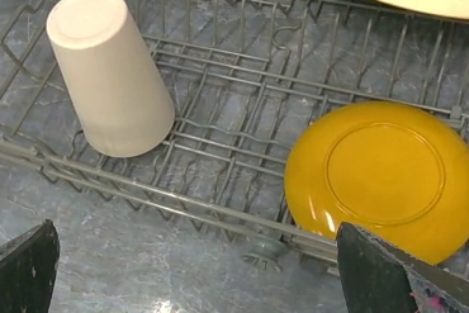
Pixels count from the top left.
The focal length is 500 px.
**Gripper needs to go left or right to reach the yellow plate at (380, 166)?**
right

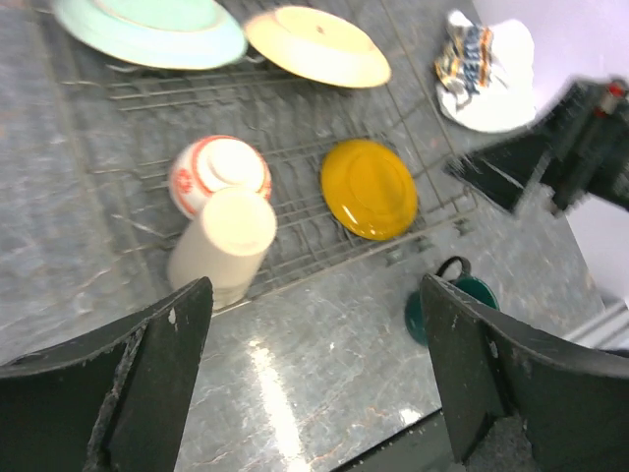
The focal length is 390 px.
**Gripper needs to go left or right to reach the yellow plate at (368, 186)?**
right

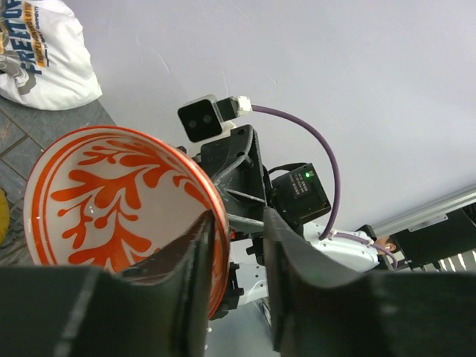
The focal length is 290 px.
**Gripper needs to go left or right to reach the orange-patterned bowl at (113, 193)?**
left

